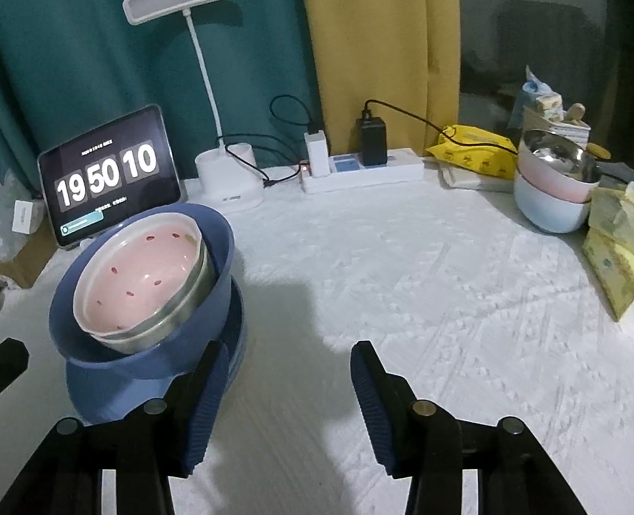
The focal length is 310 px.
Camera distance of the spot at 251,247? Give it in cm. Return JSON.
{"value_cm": 37}
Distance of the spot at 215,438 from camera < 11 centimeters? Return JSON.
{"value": false}
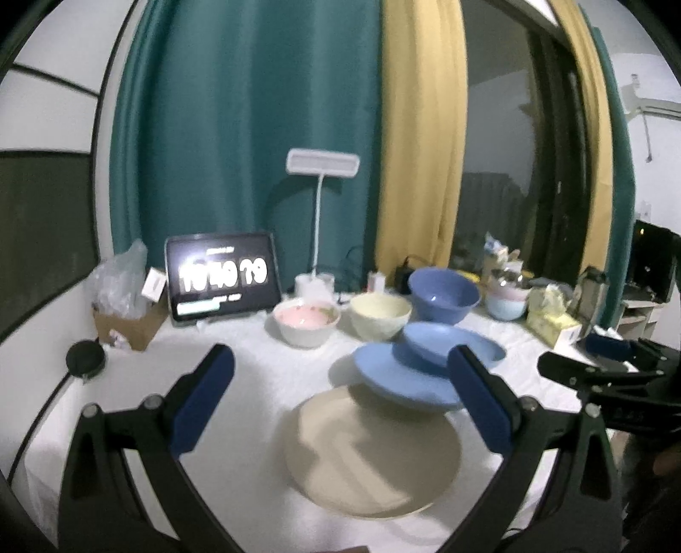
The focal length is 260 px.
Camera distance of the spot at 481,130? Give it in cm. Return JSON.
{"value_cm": 105}
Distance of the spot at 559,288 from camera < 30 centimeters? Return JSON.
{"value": false}
